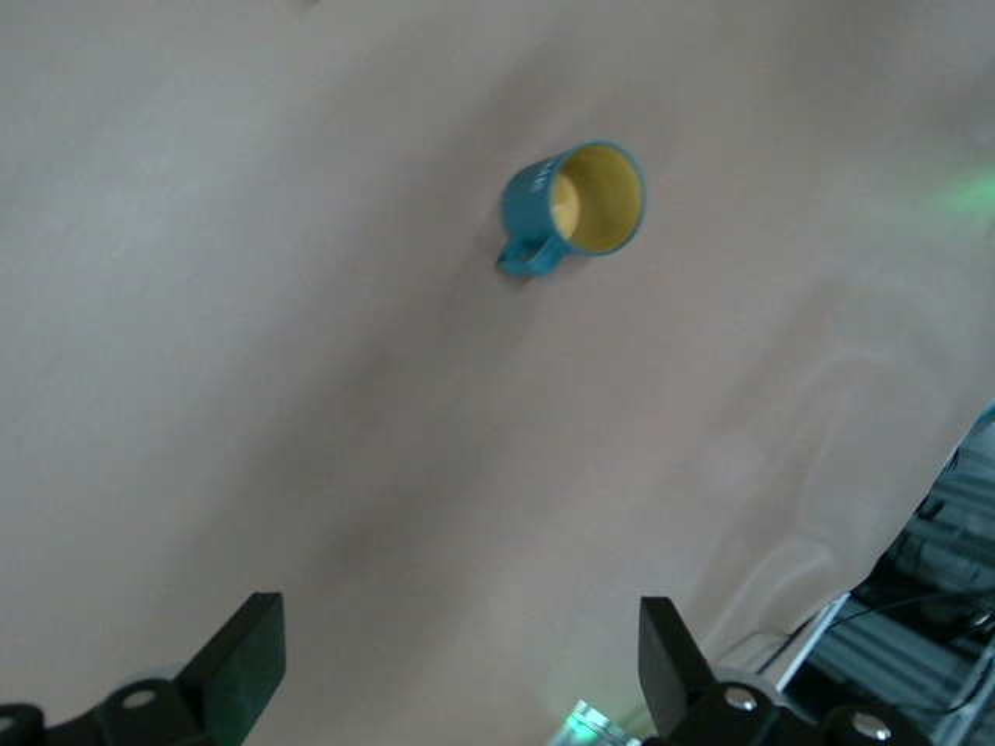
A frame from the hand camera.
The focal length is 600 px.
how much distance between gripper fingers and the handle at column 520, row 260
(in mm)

355 millimetres

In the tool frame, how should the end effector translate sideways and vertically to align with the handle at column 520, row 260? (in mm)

right: 24 millimetres; up: 129 millimetres

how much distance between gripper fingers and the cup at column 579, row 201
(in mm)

418 millimetres

